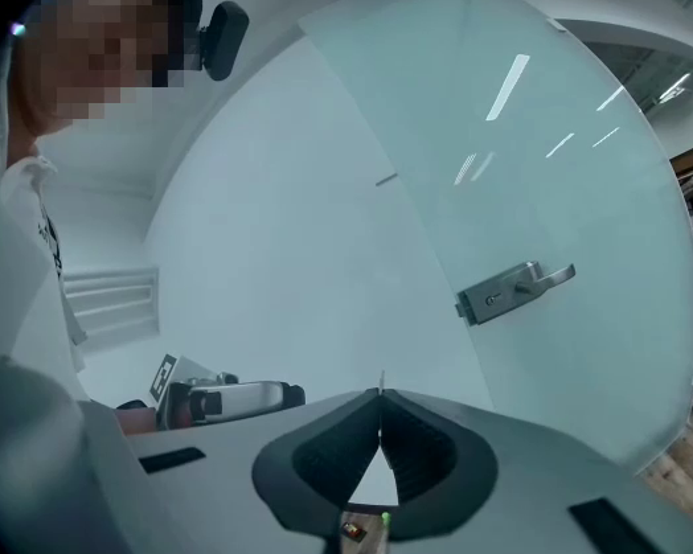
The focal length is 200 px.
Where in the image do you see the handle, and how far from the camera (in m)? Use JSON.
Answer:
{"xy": [511, 290], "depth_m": 0.292}

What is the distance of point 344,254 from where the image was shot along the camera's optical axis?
22.60 inches

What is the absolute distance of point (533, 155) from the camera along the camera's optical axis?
283 millimetres

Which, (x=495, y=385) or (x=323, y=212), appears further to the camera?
(x=323, y=212)

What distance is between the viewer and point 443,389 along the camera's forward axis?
43.5 cm

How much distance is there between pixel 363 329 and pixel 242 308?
0.510 metres

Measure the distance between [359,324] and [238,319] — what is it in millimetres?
530

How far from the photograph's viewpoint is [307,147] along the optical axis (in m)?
0.651

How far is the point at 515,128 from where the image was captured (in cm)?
29.5

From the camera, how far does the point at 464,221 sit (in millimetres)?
341

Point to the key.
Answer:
[381,384]

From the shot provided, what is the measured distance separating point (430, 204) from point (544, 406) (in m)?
0.541

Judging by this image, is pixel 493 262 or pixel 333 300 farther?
pixel 333 300

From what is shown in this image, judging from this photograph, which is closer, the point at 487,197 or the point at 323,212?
the point at 487,197

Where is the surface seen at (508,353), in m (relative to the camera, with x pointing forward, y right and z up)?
(0.311, 0.329, -0.158)

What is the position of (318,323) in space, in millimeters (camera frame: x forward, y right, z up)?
(603, -89, -140)

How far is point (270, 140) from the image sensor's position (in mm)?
736

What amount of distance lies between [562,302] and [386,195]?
507 mm

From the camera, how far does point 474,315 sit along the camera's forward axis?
0.321 meters
